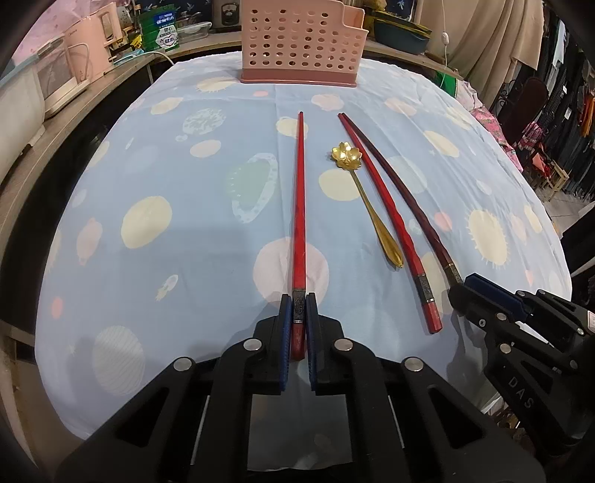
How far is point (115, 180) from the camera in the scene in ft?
0.542

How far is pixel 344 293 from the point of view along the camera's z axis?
5.15 inches

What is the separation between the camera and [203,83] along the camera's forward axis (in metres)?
0.274

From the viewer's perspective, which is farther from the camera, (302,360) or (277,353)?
(302,360)

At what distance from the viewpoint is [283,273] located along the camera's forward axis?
0.135 metres

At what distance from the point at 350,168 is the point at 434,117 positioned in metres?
0.225

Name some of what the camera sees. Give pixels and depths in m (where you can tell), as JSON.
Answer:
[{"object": "gold spoon", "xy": [366, 201], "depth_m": 0.169}, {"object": "pink basket", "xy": [301, 41]}, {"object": "light blue cloth", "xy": [167, 178], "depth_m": 0.167}]

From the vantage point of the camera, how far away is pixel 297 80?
27.9cm

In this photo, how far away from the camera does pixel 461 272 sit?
143mm

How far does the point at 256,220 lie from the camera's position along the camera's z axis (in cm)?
15.3

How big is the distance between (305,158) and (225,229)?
93 millimetres

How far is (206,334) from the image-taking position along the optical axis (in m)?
0.112

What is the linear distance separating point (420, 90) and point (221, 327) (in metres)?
0.529

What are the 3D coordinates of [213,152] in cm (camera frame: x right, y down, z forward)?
(-7.7, -8.0, 18.6)

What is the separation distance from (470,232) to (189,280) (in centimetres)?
22.8

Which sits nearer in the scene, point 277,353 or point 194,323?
point 277,353

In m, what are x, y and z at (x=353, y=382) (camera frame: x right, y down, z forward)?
(0.017, 0.044, 0.060)

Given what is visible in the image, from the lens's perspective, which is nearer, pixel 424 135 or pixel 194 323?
pixel 194 323
